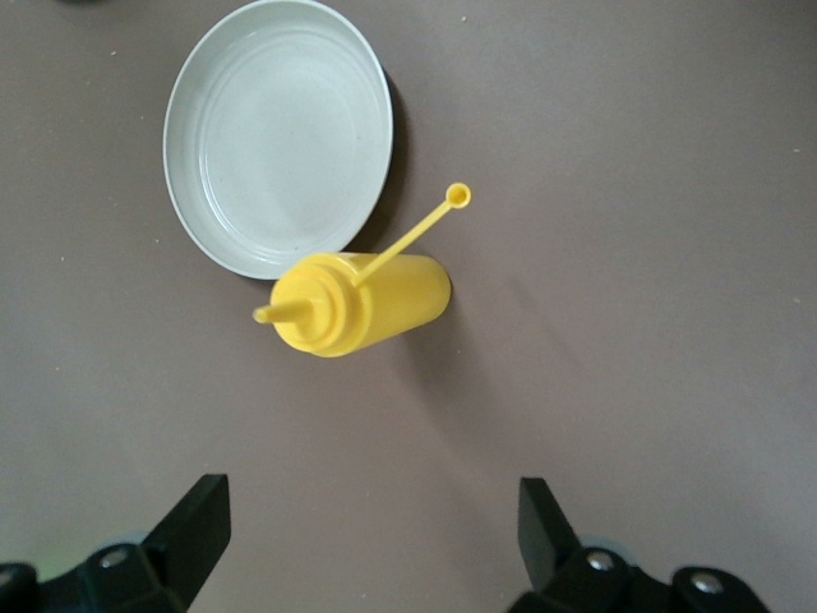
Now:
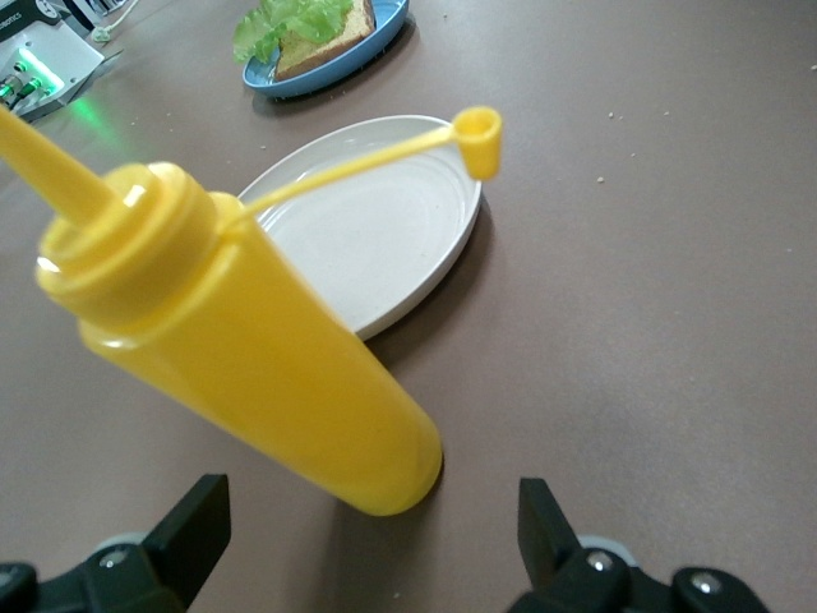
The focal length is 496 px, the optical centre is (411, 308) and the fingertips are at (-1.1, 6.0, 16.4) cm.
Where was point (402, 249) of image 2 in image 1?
[338, 143]
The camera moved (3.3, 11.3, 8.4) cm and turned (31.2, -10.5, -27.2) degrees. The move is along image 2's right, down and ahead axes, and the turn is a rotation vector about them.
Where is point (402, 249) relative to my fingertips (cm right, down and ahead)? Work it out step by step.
Match in image 1: (338, 143)
Lens distortion: small
Without the rotation = (338, 143) rotated by (-31.2, 10.5, 27.2) degrees = (446, 418)
Parallax in y = 418 − 249 = 169 px
Pixels from centre = 418 − 308 = 110 px
Depth = (focal length × move down − pixels from centre × move ahead) ÷ parallax = (496 × 11.3 − 110 × 8.4) ÷ 169 = (5604.8 − 924) ÷ 169 = 4680.8 ÷ 169 = 27.7 cm
Right of the camera = (x − centre x) × depth ÷ focal length = (402 − 411) × 27.7 ÷ 496 = -0.5 cm
Down from the camera = (y − centre y) × depth ÷ focal length = (249 − 308) × 27.7 ÷ 496 = -3.3 cm
From the fingertips = (right, down, depth) − fingertips = (-0.5, -3.3, 27.7) − (-1.1, 6.0, 16.4) = (0.6, -9.3, 11.3) cm
Between the fingers? no
